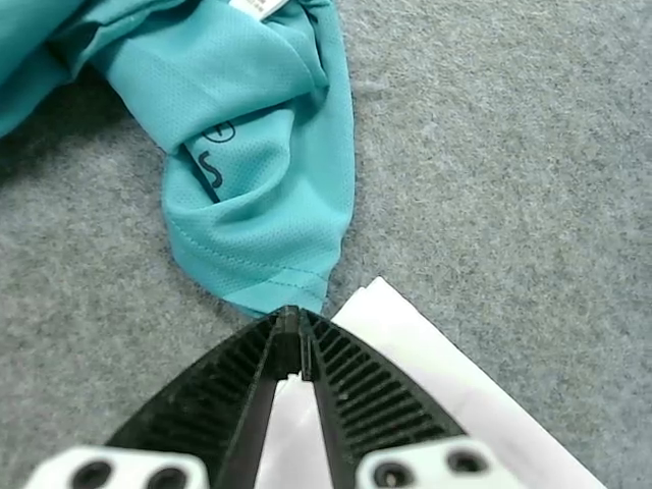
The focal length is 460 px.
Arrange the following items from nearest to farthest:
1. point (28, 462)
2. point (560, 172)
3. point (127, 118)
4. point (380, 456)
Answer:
point (380, 456) → point (28, 462) → point (127, 118) → point (560, 172)

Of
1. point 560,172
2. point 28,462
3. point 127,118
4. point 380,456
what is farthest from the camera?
point 560,172

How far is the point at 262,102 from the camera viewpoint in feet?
0.52

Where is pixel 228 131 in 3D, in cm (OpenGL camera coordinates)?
(-2.8, 3.5, -15.1)

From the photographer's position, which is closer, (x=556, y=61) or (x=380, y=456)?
(x=380, y=456)

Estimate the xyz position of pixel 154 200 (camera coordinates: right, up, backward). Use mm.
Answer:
(-57, 14, -164)

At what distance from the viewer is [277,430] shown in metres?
0.15

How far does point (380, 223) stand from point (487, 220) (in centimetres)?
4.6

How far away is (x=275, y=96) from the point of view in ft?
0.53

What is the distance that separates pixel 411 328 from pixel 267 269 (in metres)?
0.06

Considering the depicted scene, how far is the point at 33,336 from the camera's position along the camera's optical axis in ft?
0.47

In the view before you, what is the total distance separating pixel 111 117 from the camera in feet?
0.56

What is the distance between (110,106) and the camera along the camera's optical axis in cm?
17.2

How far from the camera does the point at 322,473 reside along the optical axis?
0.15 m

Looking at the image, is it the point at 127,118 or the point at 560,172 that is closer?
the point at 127,118

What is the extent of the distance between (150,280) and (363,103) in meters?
0.11

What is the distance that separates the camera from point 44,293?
148mm

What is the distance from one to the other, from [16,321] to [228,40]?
111 millimetres

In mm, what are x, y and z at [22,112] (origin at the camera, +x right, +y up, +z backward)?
(-94, 41, -149)

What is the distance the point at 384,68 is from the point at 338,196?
0.07m

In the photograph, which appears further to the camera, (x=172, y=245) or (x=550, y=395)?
(x=550, y=395)

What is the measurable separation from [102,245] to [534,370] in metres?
0.16

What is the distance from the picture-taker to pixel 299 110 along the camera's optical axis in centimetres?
17.7
